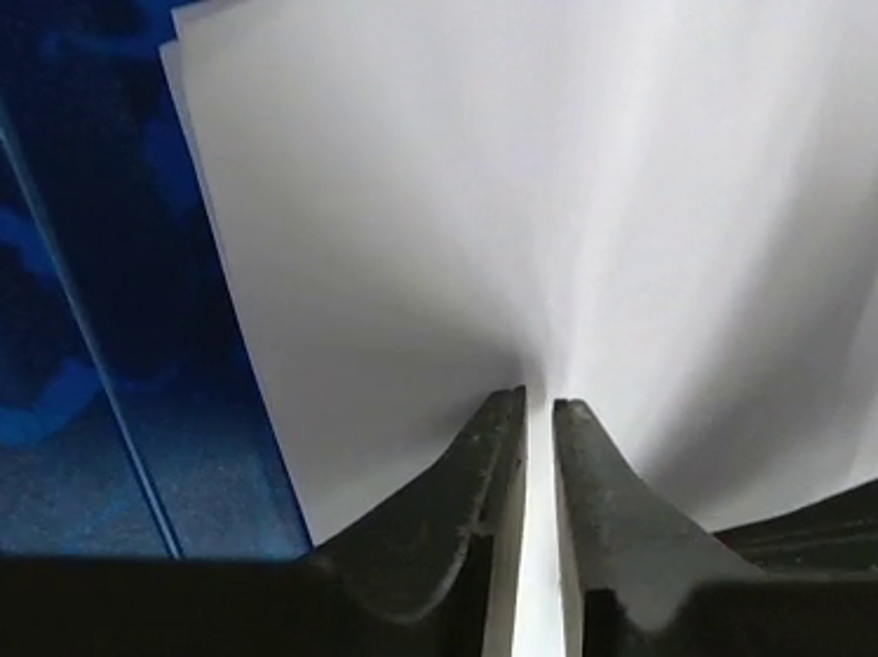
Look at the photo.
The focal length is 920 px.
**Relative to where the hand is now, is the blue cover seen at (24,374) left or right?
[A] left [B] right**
[A] left

